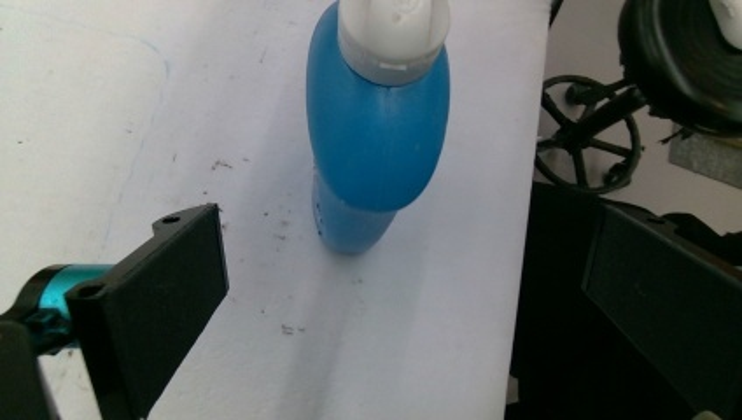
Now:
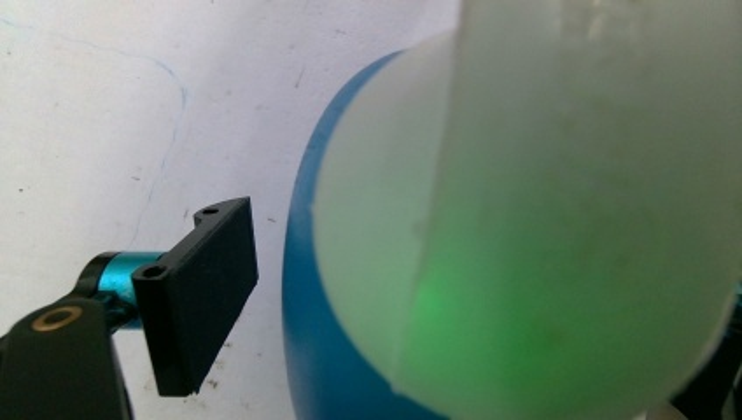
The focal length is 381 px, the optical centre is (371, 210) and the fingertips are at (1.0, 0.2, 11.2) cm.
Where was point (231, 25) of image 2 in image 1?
[205, 14]
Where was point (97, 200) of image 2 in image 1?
[94, 149]
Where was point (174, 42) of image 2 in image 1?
[156, 25]
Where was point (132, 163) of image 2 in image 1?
[124, 119]
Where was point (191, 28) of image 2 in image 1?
[171, 15]
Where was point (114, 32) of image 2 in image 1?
[102, 15]
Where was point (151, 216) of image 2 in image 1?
[144, 160]
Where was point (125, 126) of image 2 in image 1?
[116, 90]
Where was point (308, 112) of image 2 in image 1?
[272, 81]
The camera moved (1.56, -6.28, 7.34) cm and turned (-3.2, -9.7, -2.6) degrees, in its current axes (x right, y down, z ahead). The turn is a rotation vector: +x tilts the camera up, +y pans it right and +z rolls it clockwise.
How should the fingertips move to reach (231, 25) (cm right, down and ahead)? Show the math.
Match in image 1: (205, 14)
Lens distortion: small
With the camera's turn undone = (205, 14) rotated by (3.2, 9.7, 2.6) degrees = (282, -8)
Parallax in x = 282 - 231 = 51 px
Pixels from centre = 282 - 371 = -89 px
Depth = (focal length · move right - pixels from centre · move ahead) / parallax = (381 · 1.56 - (-89) · 7.34) / 51 = (594.36 - (-653.26)) / 51 = 1247.62 / 51 = 24.5 cm
Right of the camera = (x - centre x) · depth / focal length = (231 - 371) · 24.5 / 381 = -9.0 cm
Down from the camera = (y - centre y) · depth / focal length = (25 - 210) · 24.5 / 381 = -11.9 cm
Offset = (right, down, depth) - fingertips = (-9.0, -11.9, 24.5) - (1.0, 0.2, 11.2) = (-10.0, -12.1, 13.3) cm
Between the fingers? no
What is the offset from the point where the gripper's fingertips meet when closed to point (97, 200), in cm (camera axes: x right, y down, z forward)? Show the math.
Match in image 1: (94, 149)
Lens distortion: small
With the camera's turn undone = (94, 149) rotated by (3.2, 9.7, 2.6) degrees = (183, 124)
Parallax in x = 183 - 97 = 86 px
Pixels from centre = 183 - 371 = -188 px
Depth = (focal length · move right - pixels from centre · move ahead) / parallax = (381 · 1.56 - (-188) · 7.34) / 86 = (594.36 - (-1379.92)) / 86 = 1974.28 / 86 = 23.0 cm
Right of the camera ≈ -16.8 cm
Down from the camera ≈ -0.6 cm
Offset = (right, down, depth) - fingertips = (-16.8, -0.6, 23.0) - (1.0, 0.2, 11.2) = (-17.8, -0.8, 11.8) cm
Between the fingers? no
